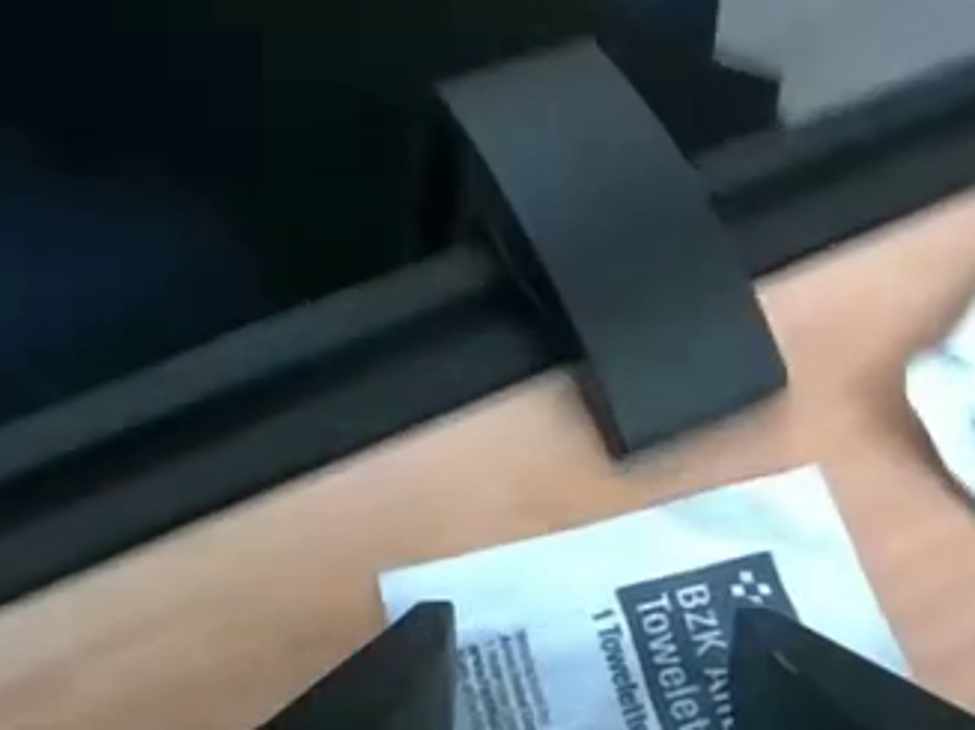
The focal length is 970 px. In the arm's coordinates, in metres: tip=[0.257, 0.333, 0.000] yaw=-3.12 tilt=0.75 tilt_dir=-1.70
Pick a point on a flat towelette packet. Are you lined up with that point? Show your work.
Flat towelette packet: pixel (636, 725)
Where the gripper would land if lowered straight down: (589, 658)
Offset right in the picture: about 0.006 m
Offset up in the picture: about -0.007 m
Picture right, in the arm's axes = (cos(yaw), sin(yaw)) = (cos(-3.12), sin(-3.12)) = (-1.000, -0.022)
Picture up, in the arm's axes = (-sin(yaw), cos(yaw)) = (0.022, -1.000)
Move = offset right * picture right + offset up * picture up = 0.006 * (-1.000, -0.022) + (-0.007) * (0.022, -1.000) = (-0.006, 0.007) m
Target = tip + move = (0.257, 0.333) + (-0.006, 0.007) = (0.251, 0.340) m
Distance to move = sqrt((-0.006)^2 + 0.007^2) = 0.009 m
Lined up (within 0.02 m)? 0.009 < 0.02, so yes
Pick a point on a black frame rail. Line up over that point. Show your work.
Black frame rail: pixel (147, 418)
Where the gripper would land if lowered straight down: (589, 658)
Offset right in the picture: about -0.053 m
Offset up in the picture: about 0.027 m
Picture right, in the arm's axes = (cos(yaw), sin(yaw)) = (cos(-3.12), sin(-3.12)) = (-1.000, -0.022)
Picture up, in the arm's axes = (-sin(yaw), cos(yaw)) = (0.022, -1.000)
Move = offset right * picture right + offset up * picture up = -0.053 * (-1.000, -0.022) + 0.027 * (0.022, -1.000) = (0.054, -0.026) m
Target = tip + move = (0.257, 0.333) + (0.054, -0.026) = (0.311, 0.307) m
Distance to move = sqrt(0.054^2 + (-0.026)^2) = 0.060 m
Lined up before the move (within 0.02 m)? 0.060 >= 0.02, so no
